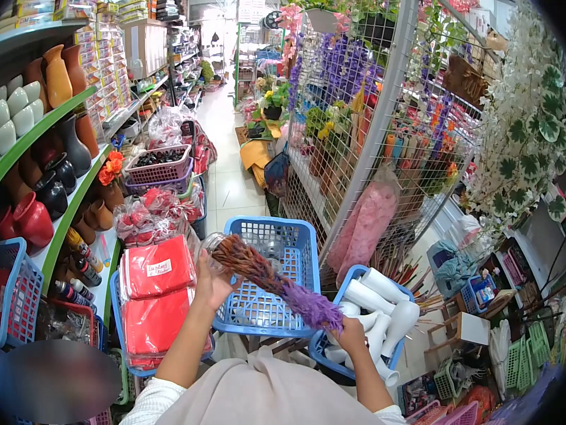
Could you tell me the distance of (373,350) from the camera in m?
0.527

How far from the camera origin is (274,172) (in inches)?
62.41

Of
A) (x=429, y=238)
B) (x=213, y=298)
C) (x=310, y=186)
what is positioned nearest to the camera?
(x=213, y=298)

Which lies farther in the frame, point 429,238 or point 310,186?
point 429,238

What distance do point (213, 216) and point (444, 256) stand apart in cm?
225.1

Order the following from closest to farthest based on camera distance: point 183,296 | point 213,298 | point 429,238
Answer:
point 213,298 < point 183,296 < point 429,238

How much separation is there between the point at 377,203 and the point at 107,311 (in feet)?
3.852

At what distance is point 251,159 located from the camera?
219.0 centimetres

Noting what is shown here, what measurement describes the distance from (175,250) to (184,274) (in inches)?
3.73

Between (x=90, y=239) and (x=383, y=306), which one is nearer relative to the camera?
(x=383, y=306)

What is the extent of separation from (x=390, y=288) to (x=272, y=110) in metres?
1.732

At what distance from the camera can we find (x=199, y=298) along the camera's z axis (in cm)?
38.7

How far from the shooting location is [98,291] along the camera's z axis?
2.208 feet

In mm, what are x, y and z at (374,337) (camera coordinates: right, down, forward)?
(296, 397, 562)

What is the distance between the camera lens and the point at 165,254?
0.663 metres

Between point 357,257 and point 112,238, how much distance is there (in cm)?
120.9

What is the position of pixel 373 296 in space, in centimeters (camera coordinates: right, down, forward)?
(33.2, 30.4, 70.3)

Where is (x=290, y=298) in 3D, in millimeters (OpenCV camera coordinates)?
(18, 186, 445)

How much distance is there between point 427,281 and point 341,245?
1.085m

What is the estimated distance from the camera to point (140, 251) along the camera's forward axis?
2.104 ft

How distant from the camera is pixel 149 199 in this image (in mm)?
993

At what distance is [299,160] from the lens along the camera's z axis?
53.84 inches

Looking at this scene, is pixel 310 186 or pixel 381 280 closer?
pixel 381 280
